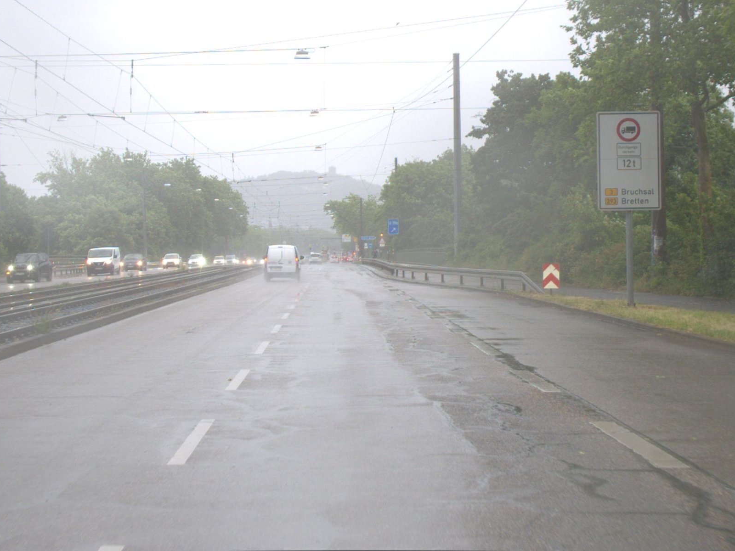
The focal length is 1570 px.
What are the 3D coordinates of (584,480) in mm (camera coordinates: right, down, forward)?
(1430, 1344, 10418)

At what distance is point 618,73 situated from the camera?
140 feet

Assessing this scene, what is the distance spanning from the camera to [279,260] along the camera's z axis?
7590cm

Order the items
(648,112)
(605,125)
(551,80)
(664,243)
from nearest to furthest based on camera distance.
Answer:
1. (648,112)
2. (605,125)
3. (664,243)
4. (551,80)

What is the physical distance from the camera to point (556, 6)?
124ft

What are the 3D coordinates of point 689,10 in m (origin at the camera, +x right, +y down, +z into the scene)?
(8.63, -7.06, 42.25)

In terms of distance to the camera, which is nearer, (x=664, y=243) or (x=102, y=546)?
(x=102, y=546)

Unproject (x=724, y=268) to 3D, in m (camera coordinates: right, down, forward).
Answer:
(10.08, -0.20, 44.57)

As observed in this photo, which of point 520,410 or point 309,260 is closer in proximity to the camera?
point 520,410

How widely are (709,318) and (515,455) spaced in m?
20.3

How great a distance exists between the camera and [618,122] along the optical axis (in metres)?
37.8

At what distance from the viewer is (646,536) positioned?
8.54 metres

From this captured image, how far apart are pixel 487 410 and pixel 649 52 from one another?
92.4ft

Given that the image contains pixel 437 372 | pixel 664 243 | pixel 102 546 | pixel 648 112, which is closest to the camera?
pixel 102 546

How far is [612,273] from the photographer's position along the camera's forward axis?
57.7 metres

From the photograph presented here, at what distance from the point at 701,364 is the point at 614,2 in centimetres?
2496

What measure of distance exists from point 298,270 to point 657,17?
34.1m

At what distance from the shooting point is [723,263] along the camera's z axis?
45848mm

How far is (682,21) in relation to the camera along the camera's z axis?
42.0 metres

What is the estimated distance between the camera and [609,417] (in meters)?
14.7

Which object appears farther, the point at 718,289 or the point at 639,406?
the point at 718,289

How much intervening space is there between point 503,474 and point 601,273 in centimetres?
4793

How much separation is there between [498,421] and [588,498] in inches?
162
